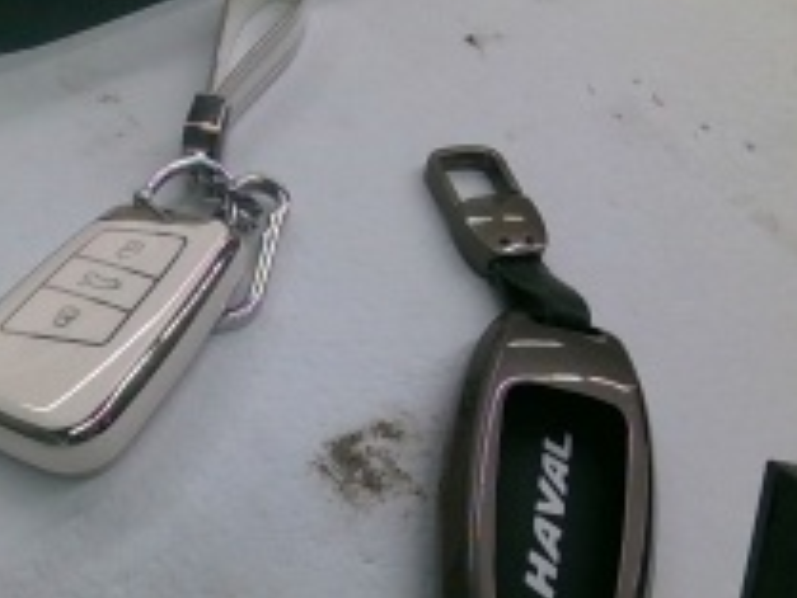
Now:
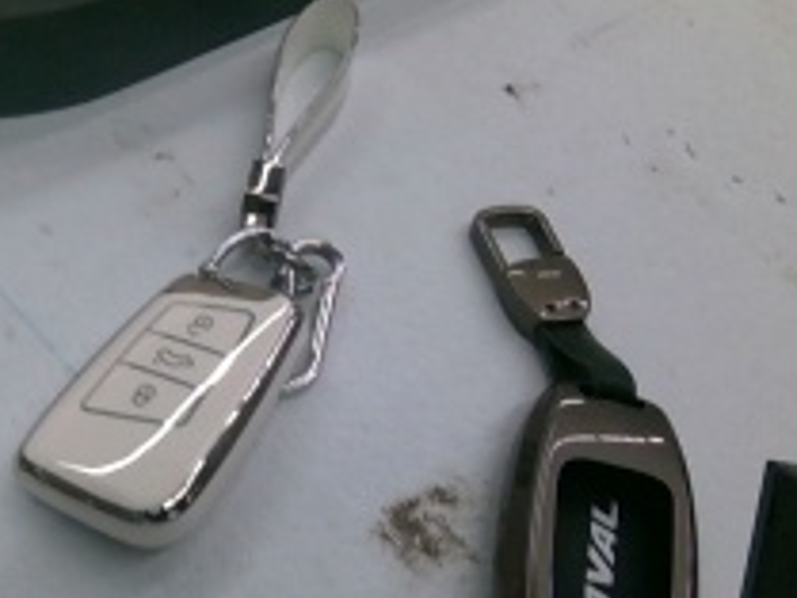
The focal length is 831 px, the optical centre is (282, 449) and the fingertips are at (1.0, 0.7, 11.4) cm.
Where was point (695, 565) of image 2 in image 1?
[651, 495]
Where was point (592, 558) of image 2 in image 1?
[543, 489]
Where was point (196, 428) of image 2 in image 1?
[120, 349]
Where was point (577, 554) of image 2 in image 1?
[527, 485]
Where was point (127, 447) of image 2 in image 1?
[46, 367]
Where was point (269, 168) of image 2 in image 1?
[209, 98]
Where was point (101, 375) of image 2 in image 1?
[23, 298]
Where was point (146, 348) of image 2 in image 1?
[73, 272]
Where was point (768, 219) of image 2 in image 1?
[737, 165]
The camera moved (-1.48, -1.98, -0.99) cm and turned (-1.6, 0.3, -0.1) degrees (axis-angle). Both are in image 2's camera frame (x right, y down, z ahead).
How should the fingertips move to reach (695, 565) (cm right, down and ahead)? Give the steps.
Match in image 1: (651, 495)
Lens distortion: small
Without the rotation = (651, 495) rotated by (1.6, -0.3, 0.1) degrees = (645, 472)
Shift in y = 472 - 565 = -93 px
Pixels from centre = 472 - 449 = 23 px
Depth = (focal length · move down - pixels from centre · move ahead) / shift = (831 · (-1.98) - 23 · (-0.99)) / (-93) = (-1645.38 - (-22.77)) / (-93) = -1622.61 / (-93) = 17.4 cm
Right of the camera = (x - centre x) · depth / focal length = (695 - 282) · 17.4 / 831 = 8.6 cm
Down from the camera = (y - centre y) · depth / focal length = (565 - 449) · 17.4 / 831 = 2.4 cm
Offset = (right, down, depth) - fingertips = (8.6, 2.4, 17.4) - (1.0, 0.7, 11.4) = (7.6, 1.7, 6.0) cm
Between the fingers? no
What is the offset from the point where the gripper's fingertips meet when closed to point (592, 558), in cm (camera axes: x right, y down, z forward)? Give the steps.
Match in image 1: (543, 489)
Lens distortion: small
Without the rotation = (543, 489) rotated by (1.6, -0.3, 0.1) degrees = (538, 466)
Shift in y = 466 - 558 = -92 px
Pixels from centre = 466 - 449 = 17 px
Depth = (focal length · move down - pixels from centre · move ahead) / shift = (831 · (-1.98) - 17 · (-0.99)) / (-92) = (-1645.38 - (-16.83)) / (-92) = -1628.55 / (-92) = 17.7 cm
Right of the camera = (x - centre x) · depth / focal length = (592 - 282) · 17.7 / 831 = 6.6 cm
Down from the camera = (y - centre y) · depth / focal length = (558 - 449) · 17.7 / 831 = 2.3 cm
Offset = (right, down, depth) - fingertips = (6.6, 2.3, 17.7) - (1.0, 0.7, 11.4) = (5.6, 1.6, 6.3) cm
Between the fingers? no
